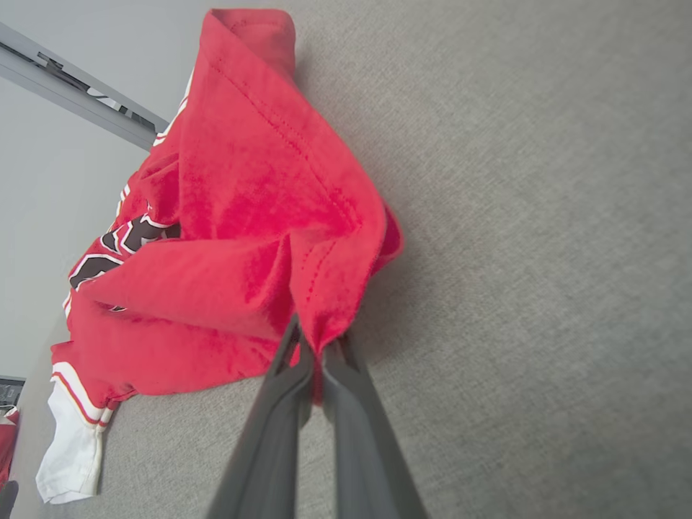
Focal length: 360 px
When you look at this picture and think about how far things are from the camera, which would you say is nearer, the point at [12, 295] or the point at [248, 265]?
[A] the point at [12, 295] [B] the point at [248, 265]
[B] the point at [248, 265]
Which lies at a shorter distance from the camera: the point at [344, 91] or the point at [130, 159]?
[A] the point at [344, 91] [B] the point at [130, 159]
[A] the point at [344, 91]
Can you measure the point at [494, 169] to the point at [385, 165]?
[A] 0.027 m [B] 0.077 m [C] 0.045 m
[C] 0.045 m
